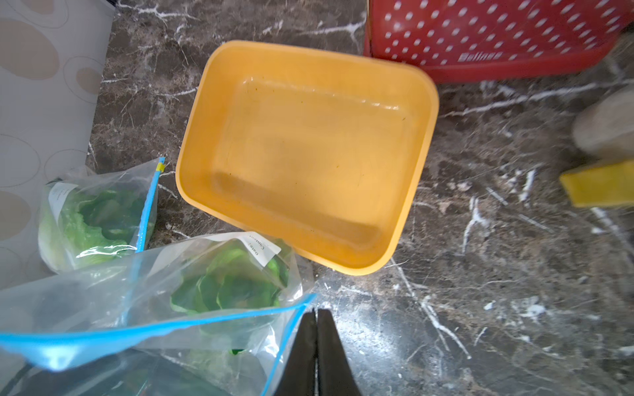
how far between point column 234, row 112 and point column 84, row 153
Answer in metres.
Answer:
0.498 metres
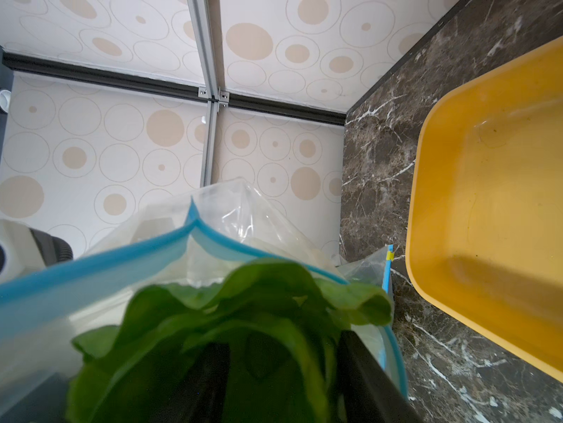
how far between point column 436, row 69 and point column 289, row 71
Answer in metres.
Answer:
0.342 metres
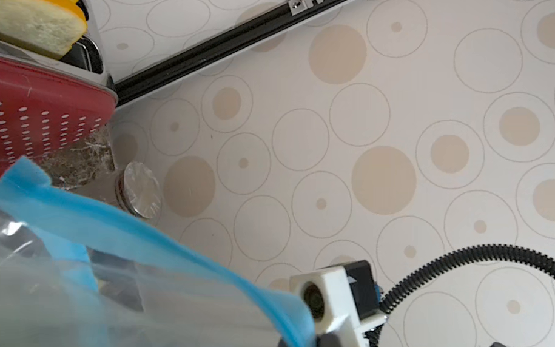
how far between point column 402, row 31 and point column 469, row 114
Answer in metres.
Answer:
0.175 metres
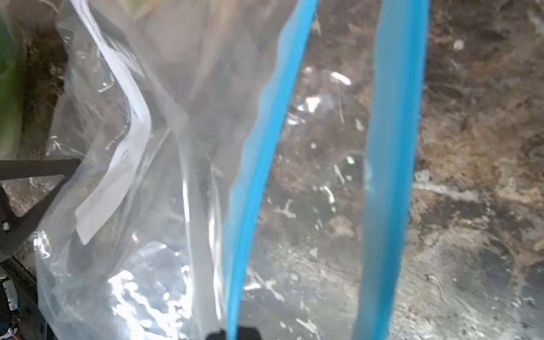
how far between point column 8, row 78 and point column 370, row 259
Answer in metres.
Answer:
0.377 metres
